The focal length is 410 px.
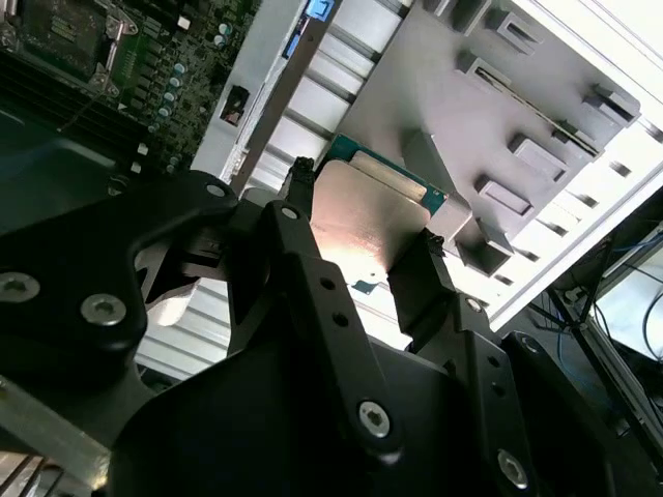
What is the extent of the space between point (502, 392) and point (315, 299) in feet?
0.144

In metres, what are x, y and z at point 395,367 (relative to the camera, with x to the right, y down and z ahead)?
(0.013, 0.025, 0.084)

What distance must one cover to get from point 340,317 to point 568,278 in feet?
5.064

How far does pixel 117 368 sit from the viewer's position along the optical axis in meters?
0.062

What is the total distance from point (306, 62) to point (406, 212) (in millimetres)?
239

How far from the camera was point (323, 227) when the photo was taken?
5.76 inches

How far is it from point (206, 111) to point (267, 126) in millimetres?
54

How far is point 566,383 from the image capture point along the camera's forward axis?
0.101 meters

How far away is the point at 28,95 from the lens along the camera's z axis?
1.150 ft

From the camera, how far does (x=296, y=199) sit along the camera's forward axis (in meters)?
0.123

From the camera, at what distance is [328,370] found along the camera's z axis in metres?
0.066

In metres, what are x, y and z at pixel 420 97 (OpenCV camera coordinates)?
(0.078, -0.129, 0.356)

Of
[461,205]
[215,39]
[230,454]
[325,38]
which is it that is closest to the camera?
[230,454]

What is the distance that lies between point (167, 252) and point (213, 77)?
0.921 feet

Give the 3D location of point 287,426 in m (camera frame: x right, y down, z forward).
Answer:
(-0.007, 0.028, 0.064)

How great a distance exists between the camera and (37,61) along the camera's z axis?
335 millimetres

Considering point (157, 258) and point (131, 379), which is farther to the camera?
point (157, 258)

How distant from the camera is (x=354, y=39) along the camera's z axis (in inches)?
13.32

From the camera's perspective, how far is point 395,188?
0.456ft

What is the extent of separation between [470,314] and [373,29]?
295 millimetres

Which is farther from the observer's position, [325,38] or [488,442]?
[325,38]

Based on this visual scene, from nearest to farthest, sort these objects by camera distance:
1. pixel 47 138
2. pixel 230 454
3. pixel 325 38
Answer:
pixel 230 454
pixel 325 38
pixel 47 138
